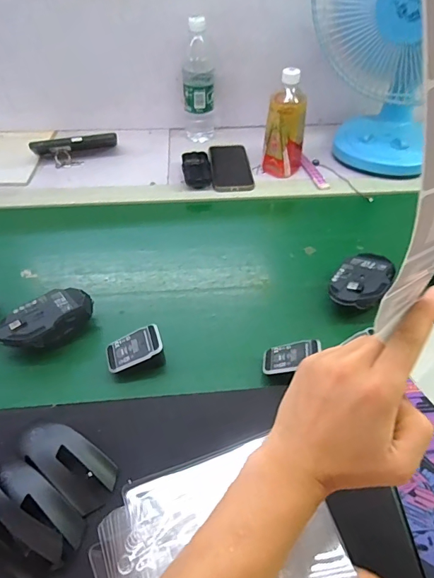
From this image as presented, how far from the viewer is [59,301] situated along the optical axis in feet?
1.75

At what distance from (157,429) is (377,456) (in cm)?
26.1

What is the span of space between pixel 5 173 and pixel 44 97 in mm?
194

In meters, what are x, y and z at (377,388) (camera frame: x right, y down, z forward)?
(0.096, 0.059, 0.246)

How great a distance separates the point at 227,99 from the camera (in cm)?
88.7

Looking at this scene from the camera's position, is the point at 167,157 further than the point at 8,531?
Yes

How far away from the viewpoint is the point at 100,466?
0.41m

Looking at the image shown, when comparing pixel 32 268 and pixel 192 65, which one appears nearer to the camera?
pixel 32 268

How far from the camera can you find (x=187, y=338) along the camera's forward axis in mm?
541

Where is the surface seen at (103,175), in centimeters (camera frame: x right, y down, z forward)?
(-21.6, -21.6, 78.7)

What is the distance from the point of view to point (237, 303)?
0.58 meters

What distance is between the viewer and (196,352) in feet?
1.73

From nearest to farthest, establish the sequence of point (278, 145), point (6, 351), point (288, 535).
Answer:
1. point (288, 535)
2. point (6, 351)
3. point (278, 145)

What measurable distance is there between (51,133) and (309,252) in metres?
0.62

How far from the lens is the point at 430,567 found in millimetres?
371

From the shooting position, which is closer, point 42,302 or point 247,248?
point 42,302

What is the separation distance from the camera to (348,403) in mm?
253

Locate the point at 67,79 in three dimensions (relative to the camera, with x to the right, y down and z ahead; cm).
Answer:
(-30.3, -42.5, 83.7)

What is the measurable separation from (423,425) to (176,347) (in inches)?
12.99

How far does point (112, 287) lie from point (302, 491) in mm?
422

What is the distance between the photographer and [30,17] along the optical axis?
0.76 m

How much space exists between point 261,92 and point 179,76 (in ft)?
0.57

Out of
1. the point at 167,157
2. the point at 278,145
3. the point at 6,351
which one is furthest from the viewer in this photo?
the point at 167,157
